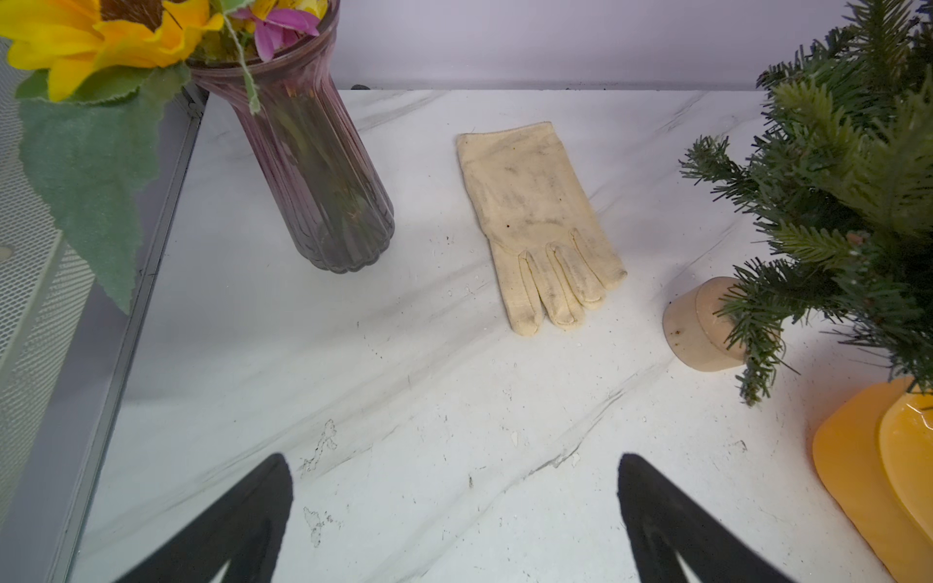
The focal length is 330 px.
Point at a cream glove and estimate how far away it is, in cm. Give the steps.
Position in the image: (541, 223)
Endpoints: (512, 129), (577, 325)
Span in the image = √((577 - 512)² + (325 - 129)²) = 206 px
Actual span ≈ 24.6 cm
Distance from the camera = focal length × actual span / span in the image = 330 × 24.6 / 206 = 39.4 cm
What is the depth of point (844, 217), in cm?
17.0
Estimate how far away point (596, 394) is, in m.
0.31
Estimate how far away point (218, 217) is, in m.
0.36
